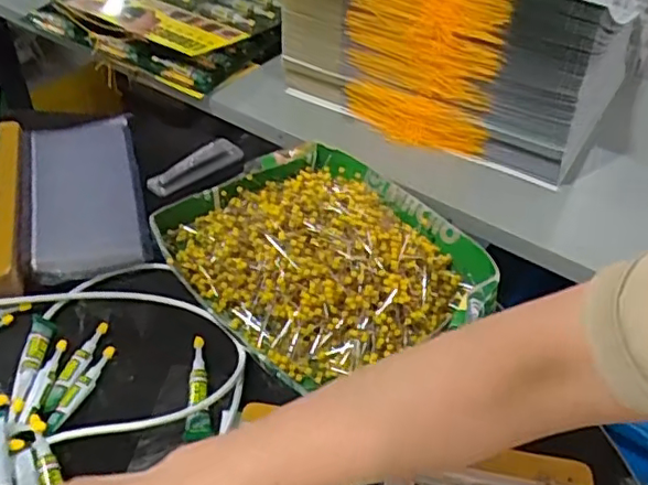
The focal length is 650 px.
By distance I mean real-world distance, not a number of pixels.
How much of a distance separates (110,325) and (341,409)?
26.8 centimetres

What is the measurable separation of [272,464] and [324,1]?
1.744 feet

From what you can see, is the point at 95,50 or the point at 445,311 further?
the point at 95,50

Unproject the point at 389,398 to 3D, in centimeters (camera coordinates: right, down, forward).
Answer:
(3.4, 8.0, 33.6)

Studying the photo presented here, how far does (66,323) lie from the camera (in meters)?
0.538

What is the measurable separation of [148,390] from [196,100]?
16.42 inches

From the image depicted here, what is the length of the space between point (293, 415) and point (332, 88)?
49.8cm

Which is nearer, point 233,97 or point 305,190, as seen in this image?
point 305,190

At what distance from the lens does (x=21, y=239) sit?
556 millimetres

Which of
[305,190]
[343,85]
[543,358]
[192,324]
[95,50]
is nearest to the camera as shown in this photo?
[543,358]

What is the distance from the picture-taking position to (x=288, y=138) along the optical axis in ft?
2.427

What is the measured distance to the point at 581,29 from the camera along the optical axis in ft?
1.959

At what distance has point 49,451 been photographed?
43.3 centimetres

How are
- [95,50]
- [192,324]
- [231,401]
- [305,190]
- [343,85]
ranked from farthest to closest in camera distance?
[95,50] > [343,85] > [305,190] > [192,324] > [231,401]

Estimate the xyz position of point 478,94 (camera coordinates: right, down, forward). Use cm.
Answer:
(16.0, -15.3, 67.6)

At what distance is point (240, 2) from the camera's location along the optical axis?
0.890m

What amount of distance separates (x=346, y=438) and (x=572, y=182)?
0.456 metres

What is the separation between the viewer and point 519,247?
635 millimetres

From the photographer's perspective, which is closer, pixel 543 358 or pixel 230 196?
pixel 543 358

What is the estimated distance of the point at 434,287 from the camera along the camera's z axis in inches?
21.53

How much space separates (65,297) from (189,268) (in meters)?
0.102

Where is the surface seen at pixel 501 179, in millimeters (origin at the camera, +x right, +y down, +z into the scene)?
(191, -68, 702)

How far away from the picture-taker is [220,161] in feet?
2.264
